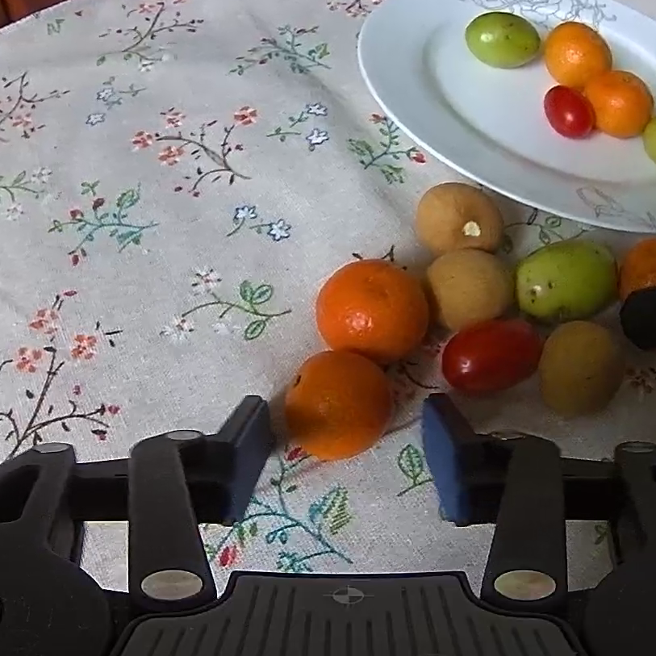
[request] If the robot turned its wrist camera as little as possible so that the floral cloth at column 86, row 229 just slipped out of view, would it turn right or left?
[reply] right
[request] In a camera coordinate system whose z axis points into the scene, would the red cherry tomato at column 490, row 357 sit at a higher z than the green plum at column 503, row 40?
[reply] no
